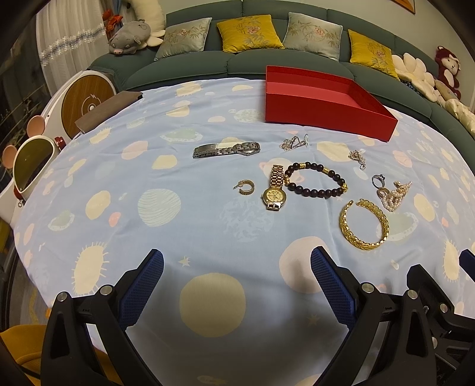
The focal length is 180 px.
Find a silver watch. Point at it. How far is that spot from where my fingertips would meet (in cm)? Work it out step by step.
Where the fingertips would meet: at (238, 247), depth ≈ 13.1 cm
Silver watch: at (227, 149), depth ≈ 23.1 cm
Forward = object depth - fingertip depth = 23.1 - 13.1 = 10.0 cm
Right of the fingertips ≈ -1.4 cm
Down from the fingertips ≈ -9.9 cm
Distance = sqrt(forward^2 + right^2 + down^2) = sqrt(10.0^2 + (-1.4)^2 + (-9.9)^2) = 14.1 cm
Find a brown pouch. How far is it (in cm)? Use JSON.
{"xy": [108, 110], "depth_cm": 37.5}
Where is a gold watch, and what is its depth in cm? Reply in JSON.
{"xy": [275, 188], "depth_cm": 18.2}
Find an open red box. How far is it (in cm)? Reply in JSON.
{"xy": [327, 102], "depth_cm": 23.1}
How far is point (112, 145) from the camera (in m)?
0.27
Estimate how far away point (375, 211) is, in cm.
16.2
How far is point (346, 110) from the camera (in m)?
0.23
